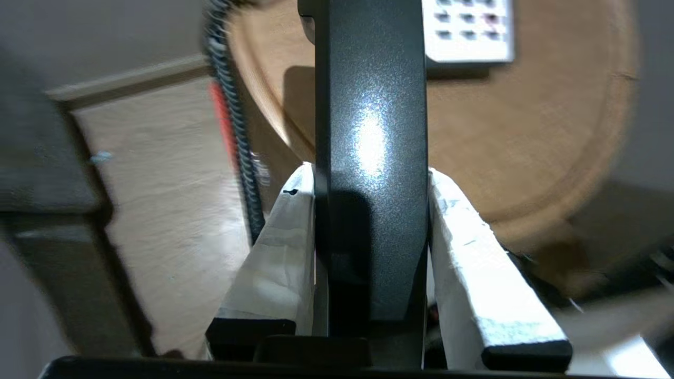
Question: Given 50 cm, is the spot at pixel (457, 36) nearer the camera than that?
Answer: yes

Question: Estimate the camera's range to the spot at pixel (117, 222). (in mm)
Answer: approx. 747 mm

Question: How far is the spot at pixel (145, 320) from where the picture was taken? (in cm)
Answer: approx. 73.4 cm

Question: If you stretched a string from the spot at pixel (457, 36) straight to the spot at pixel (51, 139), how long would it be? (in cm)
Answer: approx. 61.9 cm

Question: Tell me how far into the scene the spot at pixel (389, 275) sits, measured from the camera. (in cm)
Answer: approx. 9.0 cm

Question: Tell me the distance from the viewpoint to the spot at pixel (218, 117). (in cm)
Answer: approx. 82.7 cm

